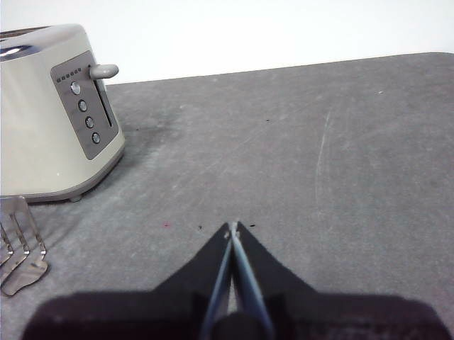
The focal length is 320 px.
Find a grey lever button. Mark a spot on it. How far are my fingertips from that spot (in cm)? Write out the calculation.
Where the fingertips would meet: pixel (235, 245), depth: about 12.3 cm
Grey lever button: pixel (100, 71), depth: about 37.4 cm
Ahead = object depth - fingertip depth = 37.4 - 12.3 = 25.1 cm
Right of the fingertips: about -15.5 cm
Down from the fingertips: about -14.4 cm
Straight-line distance = sqrt(ahead^2 + right^2 + down^2) = sqrt(25.1^2 + (-15.5)^2 + (-14.4)^2) = 32.8 cm
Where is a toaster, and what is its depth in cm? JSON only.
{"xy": [64, 139], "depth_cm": 34.8}
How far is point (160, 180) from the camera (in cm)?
40.5
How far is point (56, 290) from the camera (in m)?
0.28
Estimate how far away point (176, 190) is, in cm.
38.1
